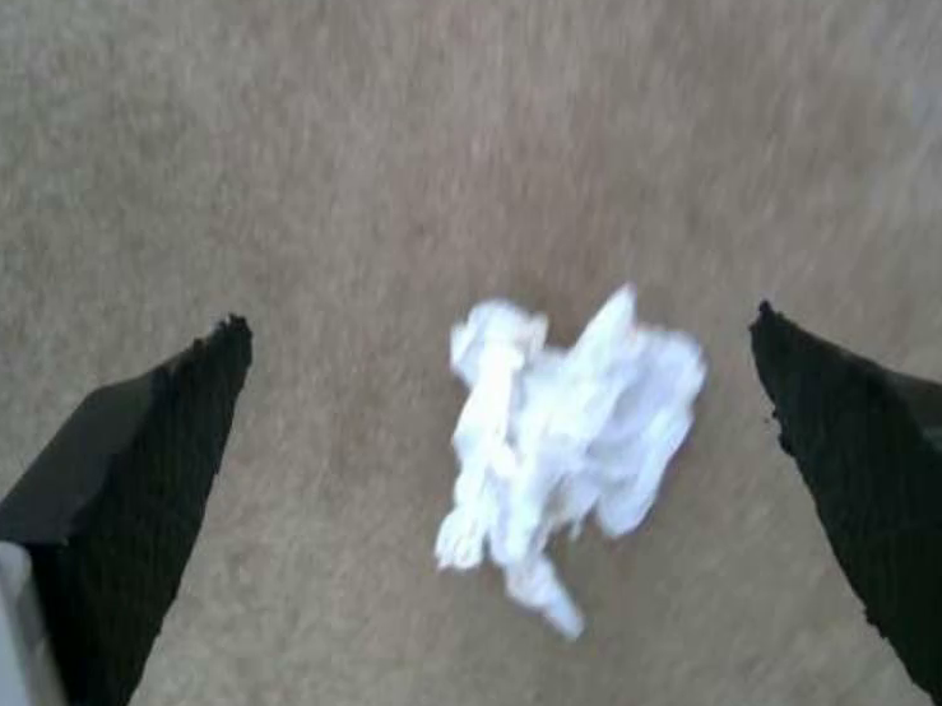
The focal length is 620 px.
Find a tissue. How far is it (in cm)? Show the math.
Position in the image: (562, 444)
Opposite edges: (465, 388), (656, 492)
Size in pixels = sqrt((656 - 465)^2 + (492 - 388)^2) = 217 px
Physical size ≈ 7.2 cm
Distance from the camera = focal length * physical size / size in pixels = 620 * 7.2 / 217 = 20.6 cm
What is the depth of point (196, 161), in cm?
26.1
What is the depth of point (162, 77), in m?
0.27
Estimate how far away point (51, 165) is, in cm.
26.5
